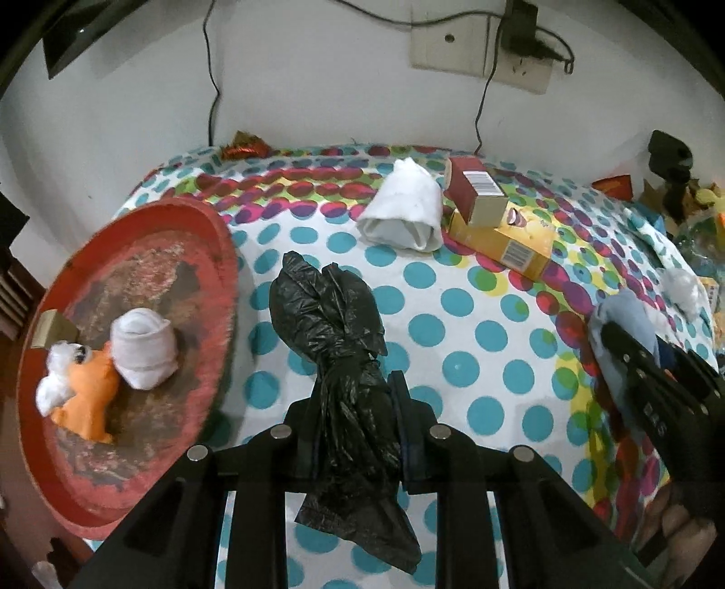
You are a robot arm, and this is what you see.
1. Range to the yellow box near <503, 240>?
7.5 inches.
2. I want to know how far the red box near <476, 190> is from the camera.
6.7 inches.
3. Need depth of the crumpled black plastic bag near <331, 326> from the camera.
4.5 inches.
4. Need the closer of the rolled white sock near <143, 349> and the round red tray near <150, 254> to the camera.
The rolled white sock.
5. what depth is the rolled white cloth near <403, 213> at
7.2 inches.
